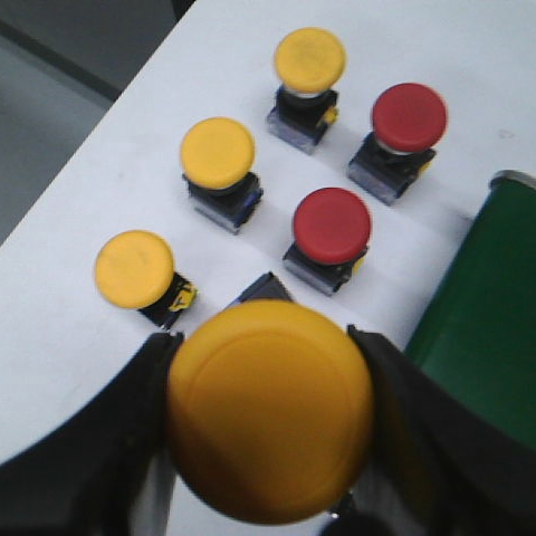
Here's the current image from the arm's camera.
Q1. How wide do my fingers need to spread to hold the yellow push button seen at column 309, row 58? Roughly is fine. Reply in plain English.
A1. For the yellow push button seen at column 309, row 58, the width is 36 millimeters.

